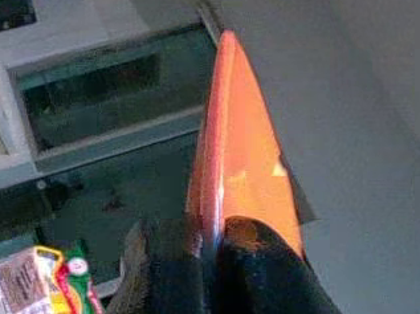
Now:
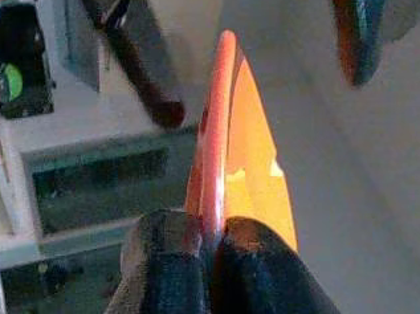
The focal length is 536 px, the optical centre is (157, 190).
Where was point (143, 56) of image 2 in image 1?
moved
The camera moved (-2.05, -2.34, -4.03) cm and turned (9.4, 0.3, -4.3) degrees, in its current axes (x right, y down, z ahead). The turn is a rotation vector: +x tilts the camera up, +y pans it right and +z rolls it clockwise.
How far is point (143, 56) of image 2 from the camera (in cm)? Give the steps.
Match in image 1: it moved, so can't triangulate
Depth by eye ≈ 18.9 cm
